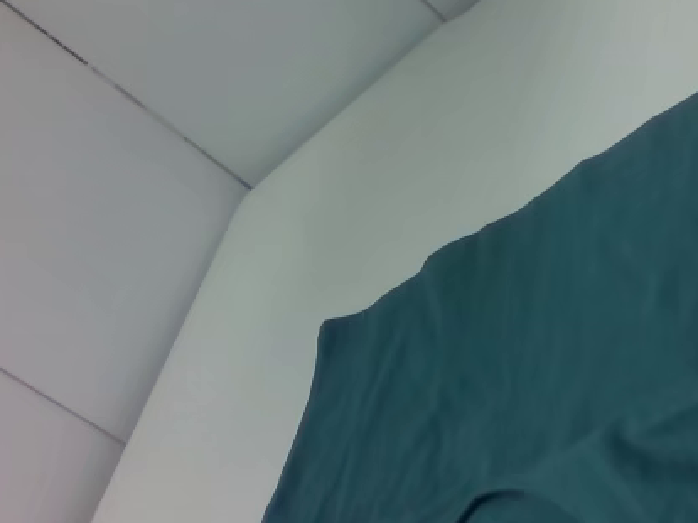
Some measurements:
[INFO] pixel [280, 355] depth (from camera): 85.7 centimetres
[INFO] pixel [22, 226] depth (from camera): 113.3 centimetres
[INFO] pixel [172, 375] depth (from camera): 109.4 centimetres
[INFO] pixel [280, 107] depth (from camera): 121.1 centimetres
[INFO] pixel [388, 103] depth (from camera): 105.8 centimetres
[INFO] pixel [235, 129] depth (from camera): 126.3 centimetres
